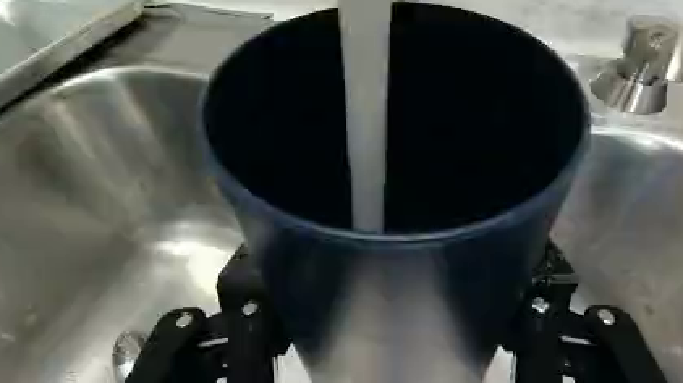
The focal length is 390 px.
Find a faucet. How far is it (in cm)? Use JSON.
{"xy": [633, 83], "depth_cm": 28.3}
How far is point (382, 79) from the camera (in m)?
0.093
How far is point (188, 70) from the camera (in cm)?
33.0
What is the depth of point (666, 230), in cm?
28.7
